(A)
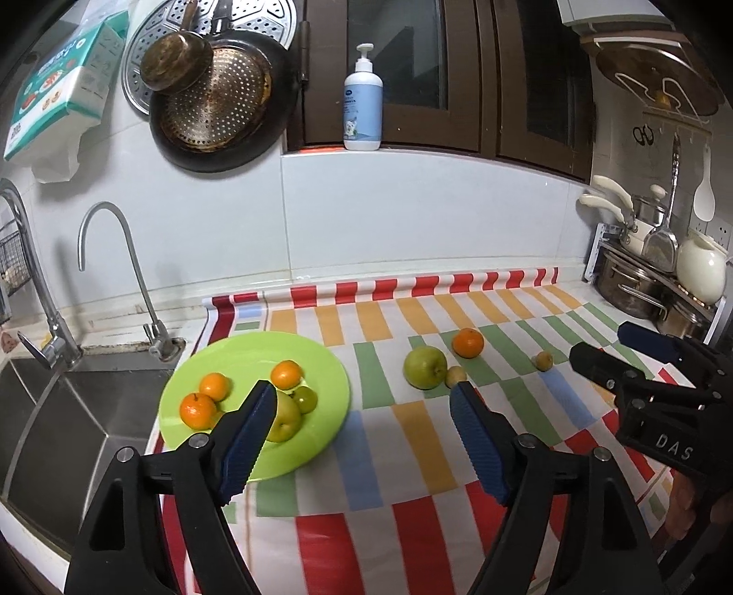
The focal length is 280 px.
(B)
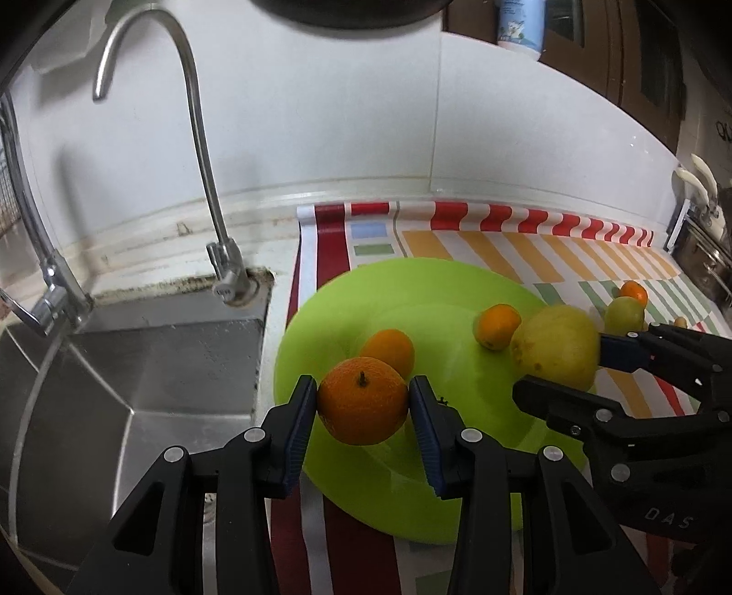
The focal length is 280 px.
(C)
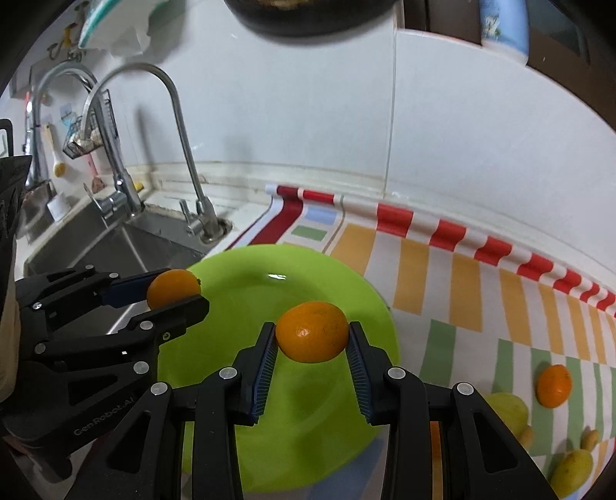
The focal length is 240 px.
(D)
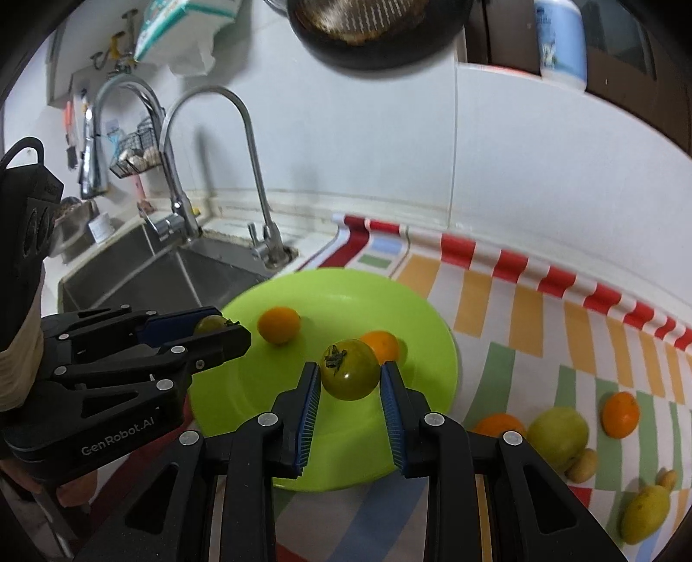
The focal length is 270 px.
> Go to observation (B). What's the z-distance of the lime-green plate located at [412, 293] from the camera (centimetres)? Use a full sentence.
The distance between the camera and the lime-green plate located at [412, 293] comes out to 22.6 centimeters.
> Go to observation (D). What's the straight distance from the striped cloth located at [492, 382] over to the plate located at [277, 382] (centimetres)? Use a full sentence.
In the real scene, the striped cloth located at [492, 382] and the plate located at [277, 382] are separated by 17.5 centimeters, point to point.
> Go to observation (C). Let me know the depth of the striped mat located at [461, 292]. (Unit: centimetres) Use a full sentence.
By my estimate, the striped mat located at [461, 292] is 21.2 centimeters from the camera.
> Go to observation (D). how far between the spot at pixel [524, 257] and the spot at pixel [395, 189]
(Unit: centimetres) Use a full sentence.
The distance separating the spot at pixel [524, 257] and the spot at pixel [395, 189] is roughly 18.3 centimeters.
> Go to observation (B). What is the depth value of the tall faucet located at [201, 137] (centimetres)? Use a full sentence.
Relative to the camera, the tall faucet located at [201, 137] sits at a depth of 15.6 centimeters.
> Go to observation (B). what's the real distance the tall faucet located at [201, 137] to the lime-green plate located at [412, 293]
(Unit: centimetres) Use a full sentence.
The lime-green plate located at [412, 293] lies at a distance from the tall faucet located at [201, 137] of about 21.0 centimeters.
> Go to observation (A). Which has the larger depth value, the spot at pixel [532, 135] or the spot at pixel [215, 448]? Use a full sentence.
Of the spot at pixel [532, 135] and the spot at pixel [215, 448], the one sitting further away is the spot at pixel [532, 135].
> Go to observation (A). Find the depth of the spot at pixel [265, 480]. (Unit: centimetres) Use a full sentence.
The distance between the lens and the spot at pixel [265, 480] is 20.5 centimeters.
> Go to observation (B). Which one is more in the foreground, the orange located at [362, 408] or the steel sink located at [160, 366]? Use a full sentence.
Of the two, the orange located at [362, 408] and the steel sink located at [160, 366], the one nearest the camera is the orange.
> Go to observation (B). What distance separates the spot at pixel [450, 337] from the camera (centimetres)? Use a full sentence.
The camera is separated from the spot at pixel [450, 337] by 19.8 centimeters.
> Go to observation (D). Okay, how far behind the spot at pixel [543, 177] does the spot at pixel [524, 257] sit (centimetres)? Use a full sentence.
The spot at pixel [524, 257] is farther from the camera than the spot at pixel [543, 177] by 4.5 centimeters.
